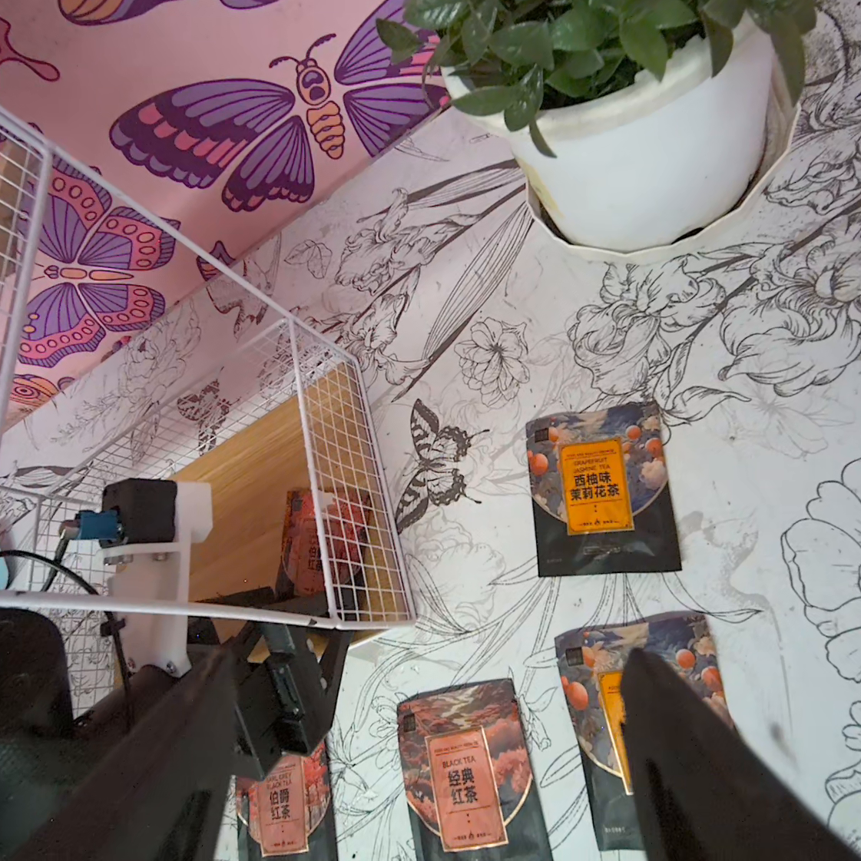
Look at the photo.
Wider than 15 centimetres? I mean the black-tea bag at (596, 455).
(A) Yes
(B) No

B

